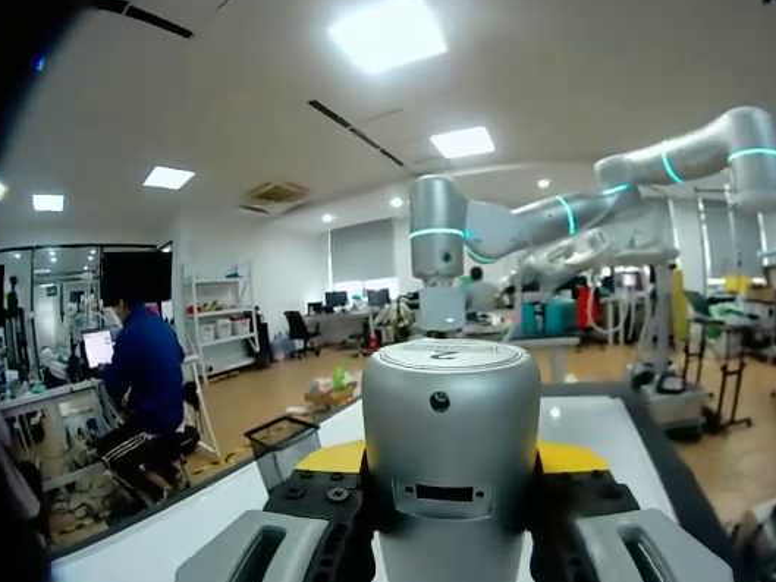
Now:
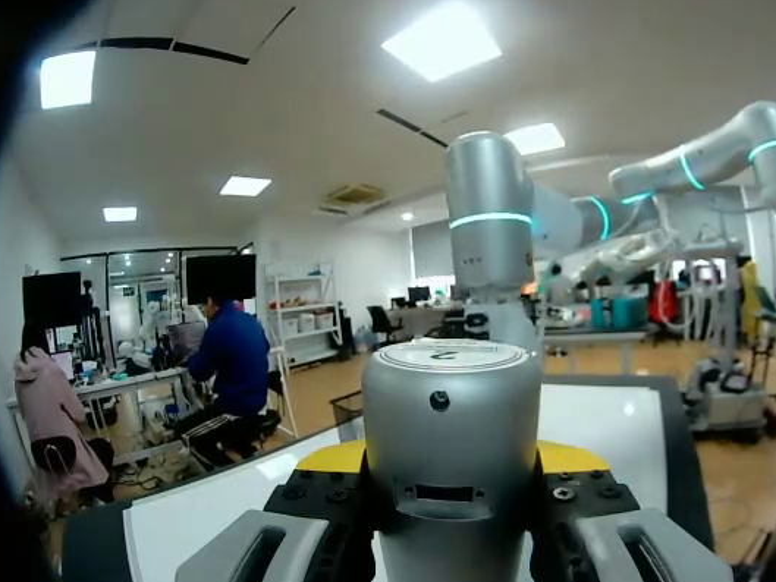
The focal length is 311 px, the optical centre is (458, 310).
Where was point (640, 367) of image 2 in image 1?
[568, 372]
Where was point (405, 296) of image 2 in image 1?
[322, 301]
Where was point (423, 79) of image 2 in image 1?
[360, 71]
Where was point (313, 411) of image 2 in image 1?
[233, 425]
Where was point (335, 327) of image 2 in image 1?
[252, 333]
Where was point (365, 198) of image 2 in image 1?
[287, 197]
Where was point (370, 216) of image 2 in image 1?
[290, 216]
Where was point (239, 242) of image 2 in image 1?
[159, 240]
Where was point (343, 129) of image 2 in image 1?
[273, 120]
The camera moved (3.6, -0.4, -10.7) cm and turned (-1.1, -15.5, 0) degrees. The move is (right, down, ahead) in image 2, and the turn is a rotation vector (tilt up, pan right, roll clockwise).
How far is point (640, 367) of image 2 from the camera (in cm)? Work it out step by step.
Same point in image 1: (568, 372)
Lens distortion: too large to triangulate
Estimated depth ≈ 294.5 cm
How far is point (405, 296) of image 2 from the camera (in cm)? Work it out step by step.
Same point in image 1: (322, 301)
Lens distortion: too large to triangulate
Estimated depth ≈ 631.8 cm
